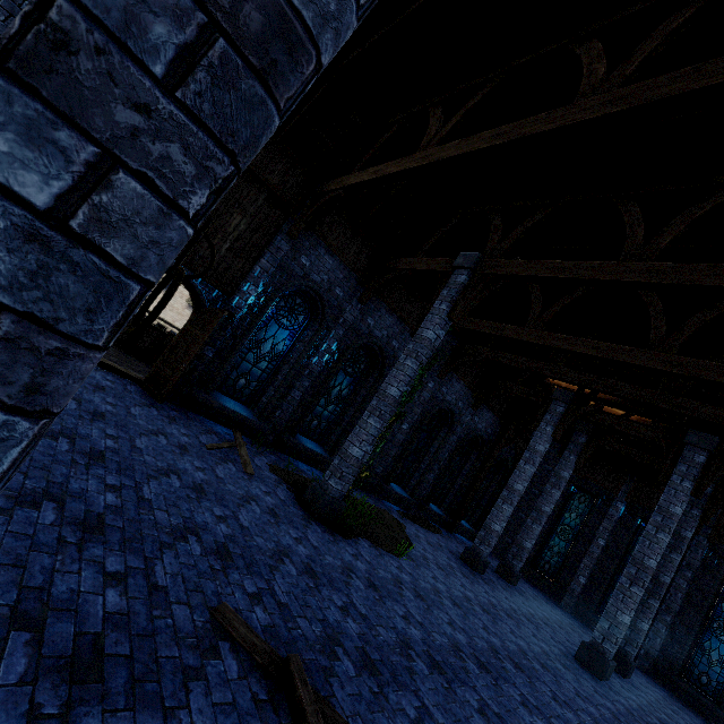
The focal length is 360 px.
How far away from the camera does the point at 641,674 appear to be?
527 inches

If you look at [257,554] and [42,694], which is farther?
[257,554]

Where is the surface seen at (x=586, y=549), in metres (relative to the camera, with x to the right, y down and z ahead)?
(10.76, 8.97, 17.34)

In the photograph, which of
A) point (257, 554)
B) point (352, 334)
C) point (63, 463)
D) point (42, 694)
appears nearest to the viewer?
point (42, 694)

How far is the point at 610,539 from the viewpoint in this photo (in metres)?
17.0

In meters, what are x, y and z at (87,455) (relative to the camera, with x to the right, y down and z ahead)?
(-3.51, 1.20, 4.64)

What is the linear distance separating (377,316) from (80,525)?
32.2 ft

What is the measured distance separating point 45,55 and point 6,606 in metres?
3.26

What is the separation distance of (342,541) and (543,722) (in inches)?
159

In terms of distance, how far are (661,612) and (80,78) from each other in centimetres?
2157

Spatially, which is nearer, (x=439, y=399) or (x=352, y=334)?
(x=352, y=334)

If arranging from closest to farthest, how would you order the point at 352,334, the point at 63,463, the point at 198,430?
the point at 63,463 < the point at 198,430 < the point at 352,334

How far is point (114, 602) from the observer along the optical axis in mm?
2900

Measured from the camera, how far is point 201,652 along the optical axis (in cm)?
296

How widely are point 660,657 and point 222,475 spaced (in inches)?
735

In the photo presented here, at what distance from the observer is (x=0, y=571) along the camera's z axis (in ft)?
8.45

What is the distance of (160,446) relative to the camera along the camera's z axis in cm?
627

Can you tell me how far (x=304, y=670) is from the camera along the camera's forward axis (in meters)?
3.46

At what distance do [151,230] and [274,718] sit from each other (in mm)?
3629

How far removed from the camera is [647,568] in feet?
32.2

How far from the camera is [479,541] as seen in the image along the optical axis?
1287cm

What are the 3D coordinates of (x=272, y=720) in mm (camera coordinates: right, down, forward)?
(-690, 2747, 2777)

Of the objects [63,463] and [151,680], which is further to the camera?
[63,463]
